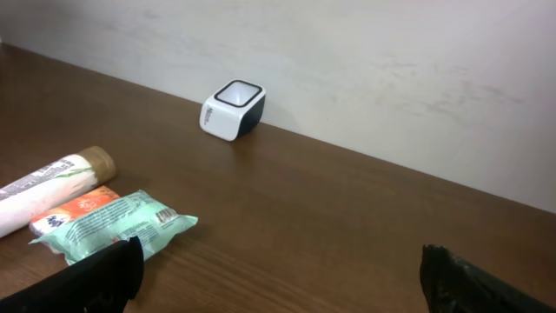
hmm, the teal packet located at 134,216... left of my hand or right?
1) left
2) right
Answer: 1) left
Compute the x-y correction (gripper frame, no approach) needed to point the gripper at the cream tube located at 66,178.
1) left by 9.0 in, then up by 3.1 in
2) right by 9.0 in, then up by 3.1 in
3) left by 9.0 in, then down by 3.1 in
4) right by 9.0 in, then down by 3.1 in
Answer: 3) left by 9.0 in, then down by 3.1 in
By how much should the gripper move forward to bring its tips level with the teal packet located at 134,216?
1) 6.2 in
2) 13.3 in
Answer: 1) 6.2 in
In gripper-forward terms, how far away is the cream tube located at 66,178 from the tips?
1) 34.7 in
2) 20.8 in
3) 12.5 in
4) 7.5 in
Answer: 4) 7.5 in
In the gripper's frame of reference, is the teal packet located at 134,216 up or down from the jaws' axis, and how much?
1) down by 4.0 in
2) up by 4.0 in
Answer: 1) down by 4.0 in
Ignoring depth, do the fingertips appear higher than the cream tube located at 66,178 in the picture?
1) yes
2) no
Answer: 2) no
